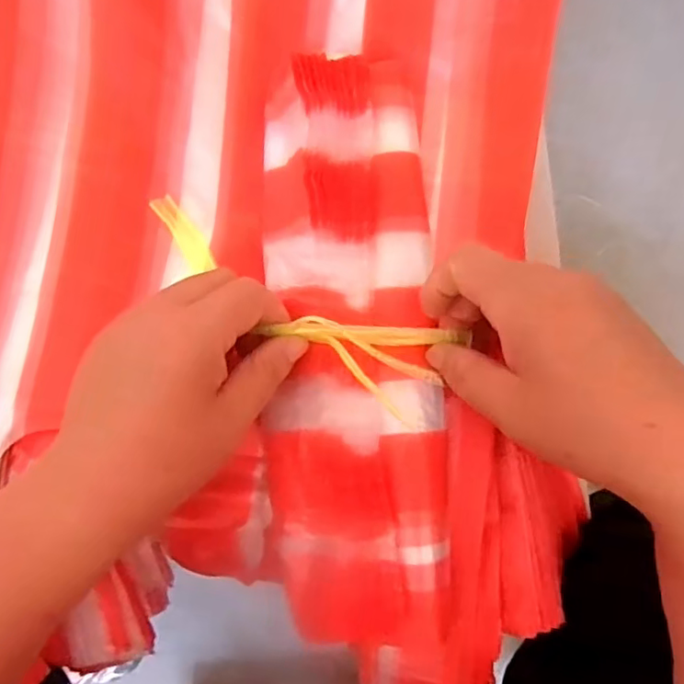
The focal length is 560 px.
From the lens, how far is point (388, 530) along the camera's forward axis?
274 millimetres

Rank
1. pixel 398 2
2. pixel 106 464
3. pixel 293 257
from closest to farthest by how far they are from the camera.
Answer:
pixel 106 464 → pixel 293 257 → pixel 398 2

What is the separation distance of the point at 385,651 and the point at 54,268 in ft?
0.945

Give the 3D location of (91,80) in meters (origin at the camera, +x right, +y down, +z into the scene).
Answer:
(-0.149, -0.156, 0.332)

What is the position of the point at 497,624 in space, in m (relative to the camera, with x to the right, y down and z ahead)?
(0.084, 0.152, 0.299)

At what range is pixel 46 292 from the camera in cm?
31.8

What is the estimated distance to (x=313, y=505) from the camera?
281mm

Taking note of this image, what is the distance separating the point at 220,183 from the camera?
338 mm

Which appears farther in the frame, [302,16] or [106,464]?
[302,16]

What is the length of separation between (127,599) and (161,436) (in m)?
0.154

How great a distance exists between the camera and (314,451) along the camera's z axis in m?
0.279

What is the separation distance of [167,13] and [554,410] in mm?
309

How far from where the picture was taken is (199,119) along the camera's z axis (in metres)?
0.337

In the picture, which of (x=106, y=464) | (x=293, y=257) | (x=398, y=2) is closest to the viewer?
(x=106, y=464)

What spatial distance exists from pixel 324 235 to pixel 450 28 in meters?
0.161

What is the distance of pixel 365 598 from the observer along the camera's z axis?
266 mm

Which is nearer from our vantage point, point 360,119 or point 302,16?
point 360,119

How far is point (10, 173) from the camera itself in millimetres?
326

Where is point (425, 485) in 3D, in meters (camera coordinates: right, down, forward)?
(0.044, 0.075, 0.292)

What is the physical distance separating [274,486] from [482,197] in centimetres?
20.1

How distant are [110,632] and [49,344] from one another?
16.7cm

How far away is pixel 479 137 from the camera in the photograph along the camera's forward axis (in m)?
0.332

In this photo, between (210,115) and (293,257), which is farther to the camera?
(210,115)
